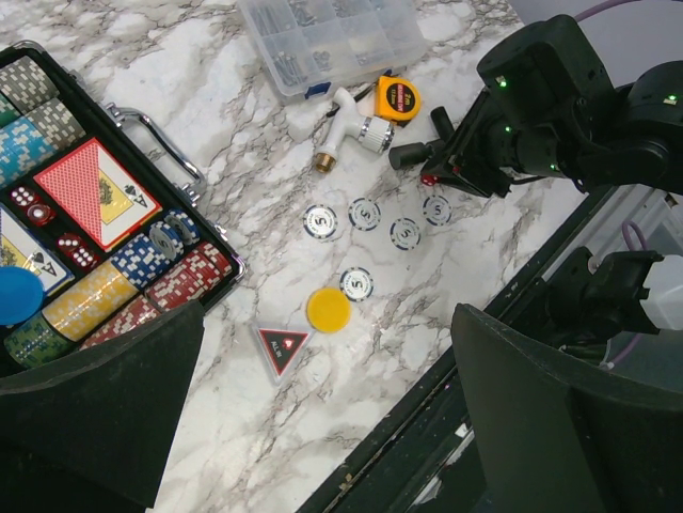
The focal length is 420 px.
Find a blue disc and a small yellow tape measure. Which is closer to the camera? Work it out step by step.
Blue disc: at (22, 294), depth ~ 35.4 cm
Small yellow tape measure: at (397, 96), depth ~ 52.1 cm
Depths: 35.4 < 52.1
Closer: blue disc
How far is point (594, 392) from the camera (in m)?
0.07
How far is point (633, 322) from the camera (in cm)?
44.2
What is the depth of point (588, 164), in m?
0.32
